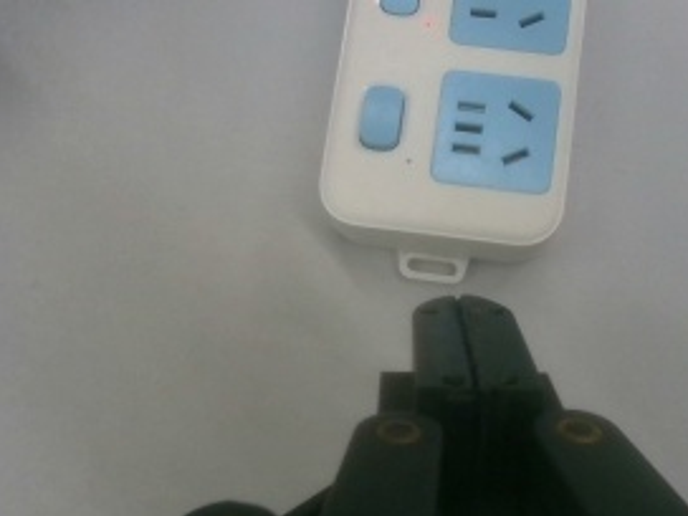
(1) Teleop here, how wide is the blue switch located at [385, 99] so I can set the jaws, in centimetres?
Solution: That'd be about 1.2 centimeters.
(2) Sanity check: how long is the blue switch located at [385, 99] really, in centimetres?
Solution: I'd put the blue switch located at [385, 99] at 1.9 centimeters.
